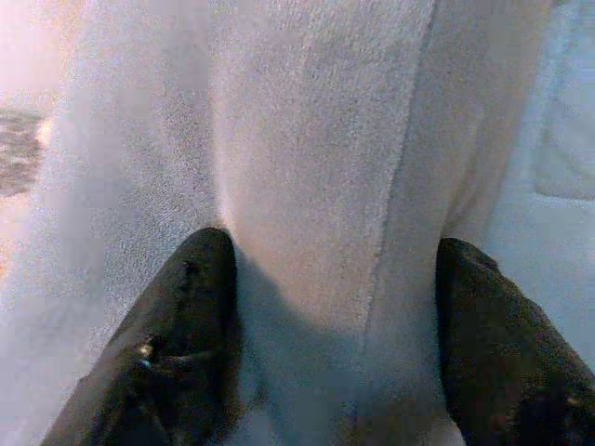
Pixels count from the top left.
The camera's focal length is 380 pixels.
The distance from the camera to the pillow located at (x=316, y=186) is 73mm.
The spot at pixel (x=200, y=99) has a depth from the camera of 95mm.
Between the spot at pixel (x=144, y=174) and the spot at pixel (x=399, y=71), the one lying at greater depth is the spot at pixel (x=144, y=174).
